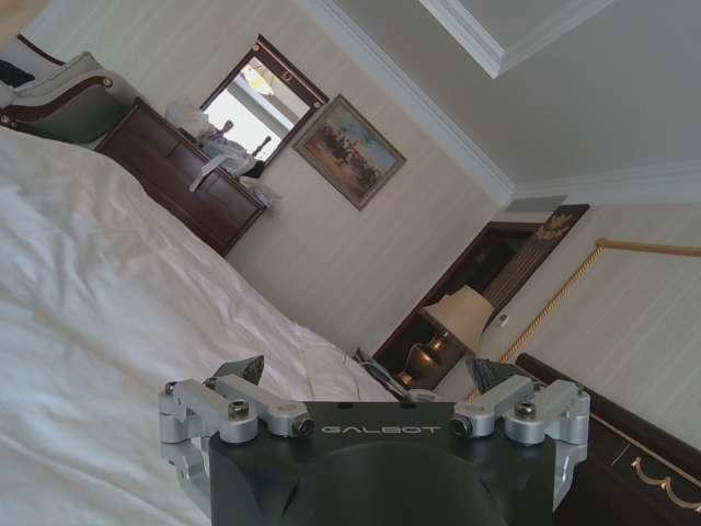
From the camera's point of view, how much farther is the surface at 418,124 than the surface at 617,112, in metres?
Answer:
About 1.48 m further away.
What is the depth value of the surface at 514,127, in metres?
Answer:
3.19 m.
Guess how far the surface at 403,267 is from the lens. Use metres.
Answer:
It's about 3.95 m away.
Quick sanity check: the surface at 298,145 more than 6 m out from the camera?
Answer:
no
